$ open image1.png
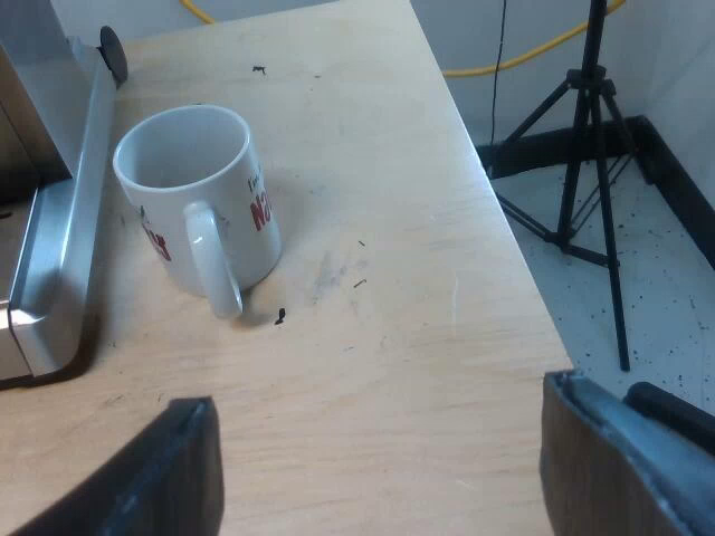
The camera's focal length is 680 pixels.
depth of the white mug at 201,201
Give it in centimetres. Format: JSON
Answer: {"value_cm": 38.9}
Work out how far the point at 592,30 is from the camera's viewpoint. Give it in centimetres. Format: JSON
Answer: {"value_cm": 105.4}
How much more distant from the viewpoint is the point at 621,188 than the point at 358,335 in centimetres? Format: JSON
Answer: {"value_cm": 110.9}
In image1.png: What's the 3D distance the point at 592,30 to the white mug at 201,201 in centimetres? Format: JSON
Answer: {"value_cm": 86.6}
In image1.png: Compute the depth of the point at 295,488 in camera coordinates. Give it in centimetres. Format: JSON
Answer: {"value_cm": 35.8}
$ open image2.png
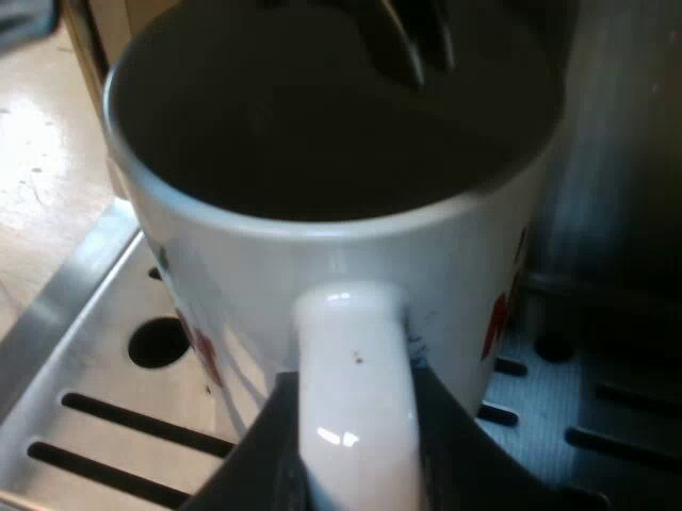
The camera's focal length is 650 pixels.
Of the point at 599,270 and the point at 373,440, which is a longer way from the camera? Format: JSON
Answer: {"value": "point at 599,270"}
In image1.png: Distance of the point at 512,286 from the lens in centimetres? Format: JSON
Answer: {"value_cm": 43.2}
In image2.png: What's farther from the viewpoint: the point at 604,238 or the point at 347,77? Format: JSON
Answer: {"value": "point at 604,238"}
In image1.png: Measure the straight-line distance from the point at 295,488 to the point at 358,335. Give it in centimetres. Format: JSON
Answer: {"value_cm": 10.2}
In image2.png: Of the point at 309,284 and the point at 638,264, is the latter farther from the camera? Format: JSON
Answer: {"value": true}
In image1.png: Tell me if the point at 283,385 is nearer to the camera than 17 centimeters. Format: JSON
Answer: {"value": false}
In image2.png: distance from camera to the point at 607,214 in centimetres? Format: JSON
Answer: {"value_cm": 17.8}
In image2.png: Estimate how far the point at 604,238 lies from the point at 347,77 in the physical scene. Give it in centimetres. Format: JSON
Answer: {"value_cm": 8.8}
